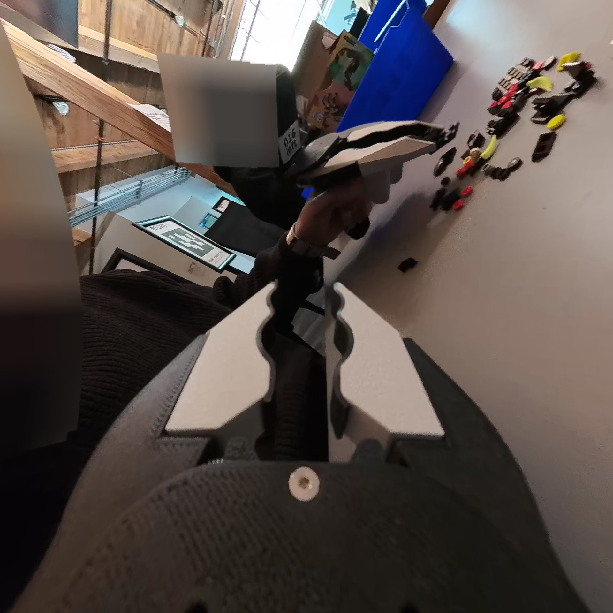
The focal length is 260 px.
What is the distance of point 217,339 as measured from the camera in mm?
91

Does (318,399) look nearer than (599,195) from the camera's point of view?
No

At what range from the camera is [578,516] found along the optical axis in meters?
0.088

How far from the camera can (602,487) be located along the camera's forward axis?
0.086 metres

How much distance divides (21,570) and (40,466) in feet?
0.177

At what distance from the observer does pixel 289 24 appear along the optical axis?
15.293ft

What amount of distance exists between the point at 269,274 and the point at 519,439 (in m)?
0.341

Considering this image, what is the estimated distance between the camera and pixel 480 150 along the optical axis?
0.220 m

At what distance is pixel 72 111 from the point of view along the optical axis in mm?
2993

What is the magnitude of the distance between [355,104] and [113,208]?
15.746 ft

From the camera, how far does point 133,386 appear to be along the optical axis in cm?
24.0

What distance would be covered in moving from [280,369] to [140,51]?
4.989 m

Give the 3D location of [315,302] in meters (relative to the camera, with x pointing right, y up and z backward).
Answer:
(0.036, 0.015, -1.017)

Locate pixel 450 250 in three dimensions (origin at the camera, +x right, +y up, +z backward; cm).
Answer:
(11.4, 4.4, -20.4)

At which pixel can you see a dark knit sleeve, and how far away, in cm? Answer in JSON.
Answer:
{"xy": [291, 298], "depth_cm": 42.8}

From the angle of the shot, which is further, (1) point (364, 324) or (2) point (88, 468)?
(1) point (364, 324)

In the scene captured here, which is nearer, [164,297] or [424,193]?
[424,193]

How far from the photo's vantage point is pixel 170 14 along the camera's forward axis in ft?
11.794
